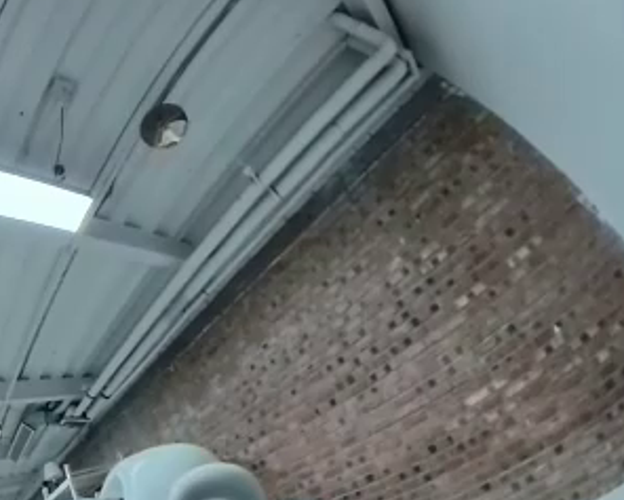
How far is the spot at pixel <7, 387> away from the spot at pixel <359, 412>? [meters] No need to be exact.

About 2.7 m.

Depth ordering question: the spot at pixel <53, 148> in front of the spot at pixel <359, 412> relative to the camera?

yes

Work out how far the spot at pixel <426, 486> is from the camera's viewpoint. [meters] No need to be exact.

Estimated at 1.3 m.

